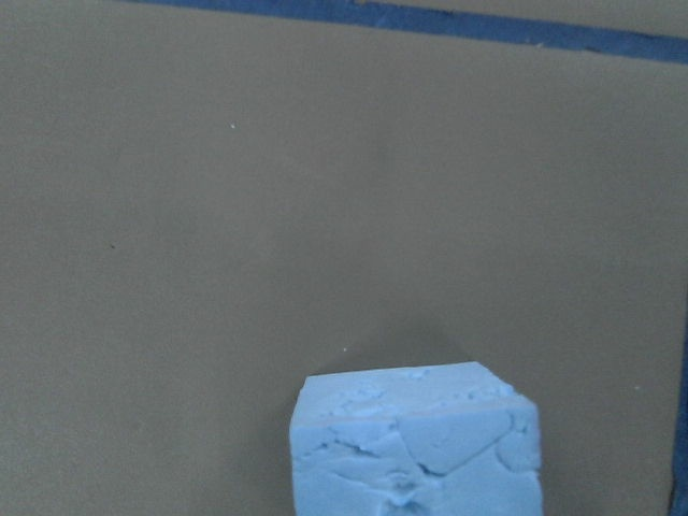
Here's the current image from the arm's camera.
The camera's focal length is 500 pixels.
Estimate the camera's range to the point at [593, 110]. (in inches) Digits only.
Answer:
7.2
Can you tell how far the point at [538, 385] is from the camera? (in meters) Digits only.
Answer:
0.180
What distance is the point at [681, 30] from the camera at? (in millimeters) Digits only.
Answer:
183
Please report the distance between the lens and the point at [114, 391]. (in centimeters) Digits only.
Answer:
18.1
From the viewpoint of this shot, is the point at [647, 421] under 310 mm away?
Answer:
Yes
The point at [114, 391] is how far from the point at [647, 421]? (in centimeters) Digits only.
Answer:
19.3
